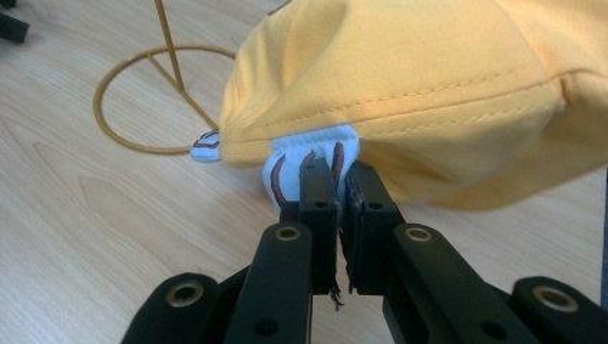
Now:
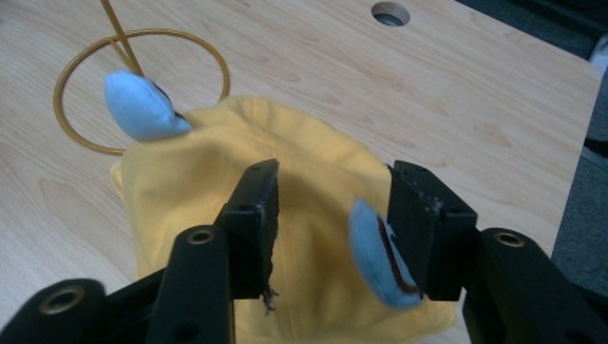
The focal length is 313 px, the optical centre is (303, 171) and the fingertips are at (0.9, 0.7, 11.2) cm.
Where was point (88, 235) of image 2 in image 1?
[129, 230]
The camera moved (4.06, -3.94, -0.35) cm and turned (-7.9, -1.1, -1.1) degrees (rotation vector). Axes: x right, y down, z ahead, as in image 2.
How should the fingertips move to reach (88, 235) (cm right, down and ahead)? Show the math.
In image 1: (129, 230)
Lens distortion: small
With the camera's turn undone = (129, 230) rotated by (7.9, 1.1, 1.1) degrees = (139, 183)
Disparity in y = 183 - 235 = -52 px
Pixels from centre = 183 - 171 = 12 px
Depth = (focal length · move down - pixels from centre · move ahead) / disparity = (313 · (-3.94) - 12 · (-0.35)) / (-52) = (-1233.22 - (-4.2)) / (-52) = -1229.02 / (-52) = 23.6 cm
Right of the camera ≈ -16.4 cm
Down from the camera ≈ 4.9 cm
From the fingertips = (right, down, depth) - fingertips = (-16.4, 4.9, 23.6) - (0.9, 0.7, 11.2) = (-17.3, 4.2, 12.4) cm
If I closed now, would that point be between the fingertips? no
